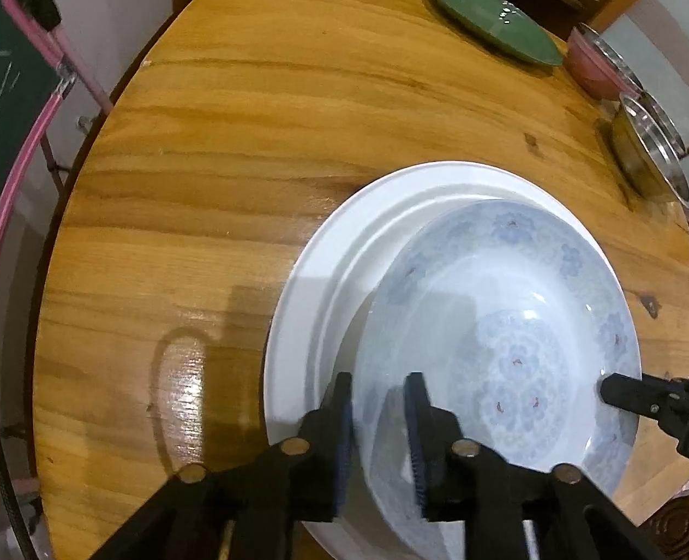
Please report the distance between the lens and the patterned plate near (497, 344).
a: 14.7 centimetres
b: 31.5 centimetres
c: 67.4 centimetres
a
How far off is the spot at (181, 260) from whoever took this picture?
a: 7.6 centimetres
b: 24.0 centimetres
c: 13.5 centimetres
c
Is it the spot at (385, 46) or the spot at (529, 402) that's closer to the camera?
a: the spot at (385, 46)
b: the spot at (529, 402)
b
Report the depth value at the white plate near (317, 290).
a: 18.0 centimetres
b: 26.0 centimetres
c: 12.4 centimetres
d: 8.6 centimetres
c
